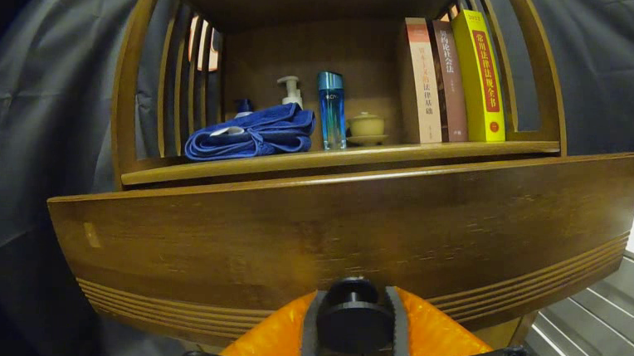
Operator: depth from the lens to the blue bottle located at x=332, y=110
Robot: 58 centimeters
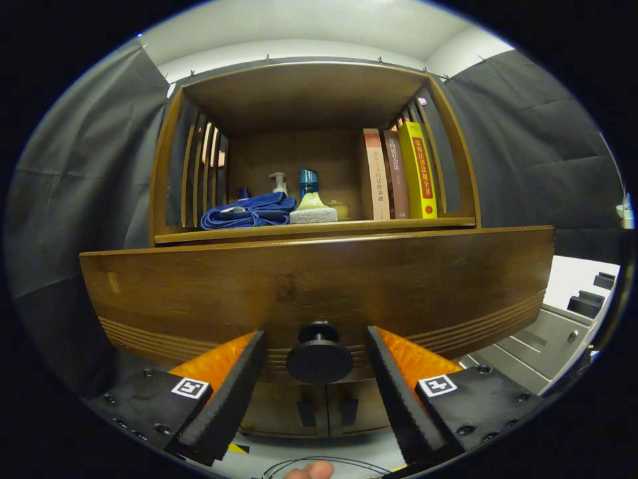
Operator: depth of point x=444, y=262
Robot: 15 centimeters
